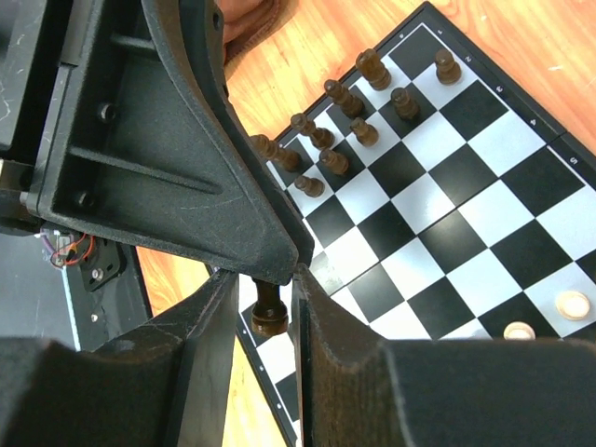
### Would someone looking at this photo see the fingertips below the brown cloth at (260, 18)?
yes

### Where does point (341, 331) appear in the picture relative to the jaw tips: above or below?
below

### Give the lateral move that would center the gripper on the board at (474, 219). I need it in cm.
13.2 cm to the right

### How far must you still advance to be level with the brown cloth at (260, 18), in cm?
31.8 cm

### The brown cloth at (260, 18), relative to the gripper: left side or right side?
left

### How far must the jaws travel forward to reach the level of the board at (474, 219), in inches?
3.4 in

